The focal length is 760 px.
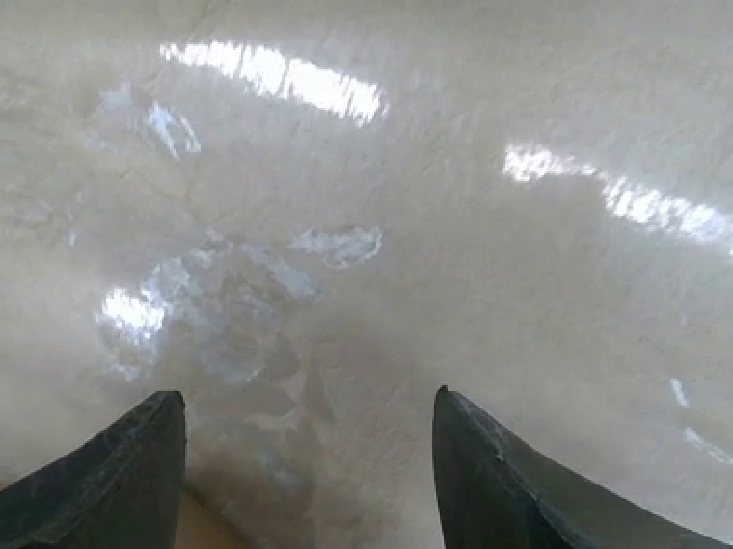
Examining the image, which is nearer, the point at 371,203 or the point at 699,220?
the point at 699,220

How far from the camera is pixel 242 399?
0.275 meters

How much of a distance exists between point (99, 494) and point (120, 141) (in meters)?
0.212

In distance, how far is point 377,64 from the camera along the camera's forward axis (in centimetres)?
25.4

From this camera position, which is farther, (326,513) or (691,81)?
(326,513)

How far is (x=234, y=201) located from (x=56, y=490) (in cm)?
18.8

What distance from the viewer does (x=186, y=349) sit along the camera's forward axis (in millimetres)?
278

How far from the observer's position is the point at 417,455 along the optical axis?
0.262 m

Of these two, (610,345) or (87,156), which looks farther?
(87,156)

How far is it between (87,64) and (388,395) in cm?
16.4

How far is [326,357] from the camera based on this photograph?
0.874 ft

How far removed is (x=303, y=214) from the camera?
26.4cm

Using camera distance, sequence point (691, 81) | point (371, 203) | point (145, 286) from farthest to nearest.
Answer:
point (145, 286), point (371, 203), point (691, 81)

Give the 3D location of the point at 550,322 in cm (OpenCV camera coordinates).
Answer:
(5.9, 1.6, 24.9)

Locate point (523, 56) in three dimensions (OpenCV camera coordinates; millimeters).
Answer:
(49, -68, 244)

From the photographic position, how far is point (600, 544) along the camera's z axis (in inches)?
2.89

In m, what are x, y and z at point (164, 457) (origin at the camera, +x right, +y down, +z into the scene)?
(-0.033, 0.030, 0.121)

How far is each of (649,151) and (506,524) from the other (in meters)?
0.178

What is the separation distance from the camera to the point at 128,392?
28.5cm

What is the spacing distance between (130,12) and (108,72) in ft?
0.074

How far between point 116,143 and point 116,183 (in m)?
0.015

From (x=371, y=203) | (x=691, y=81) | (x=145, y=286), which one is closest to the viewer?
(x=691, y=81)

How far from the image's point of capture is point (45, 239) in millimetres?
288
